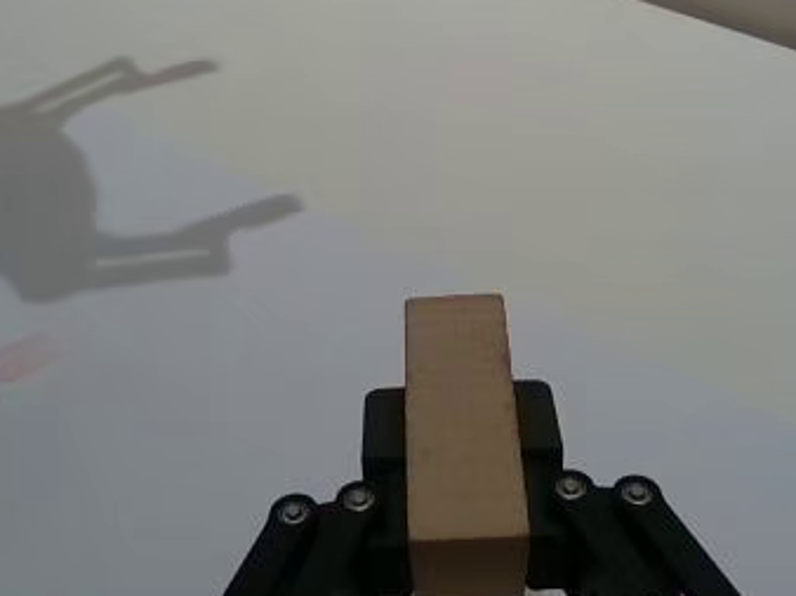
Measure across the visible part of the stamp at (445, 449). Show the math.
Physical size: about 1.8 cm
Endpoints: (406, 452), (519, 446)
Size in pixels = sqrt((519 - 406)^2 + (452 - 446)^2) = 113 px
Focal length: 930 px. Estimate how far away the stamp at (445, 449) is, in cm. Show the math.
Distance from the camera = focal length * physical size / size in pixels = 930 * 1.8 / 113 = 14.8 cm
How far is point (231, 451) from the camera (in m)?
0.232
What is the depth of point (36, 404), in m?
0.241
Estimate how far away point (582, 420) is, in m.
0.243
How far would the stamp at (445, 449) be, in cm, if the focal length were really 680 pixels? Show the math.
Distance from the camera = focal length * physical size / size in pixels = 680 * 1.8 / 113 = 10.8 cm
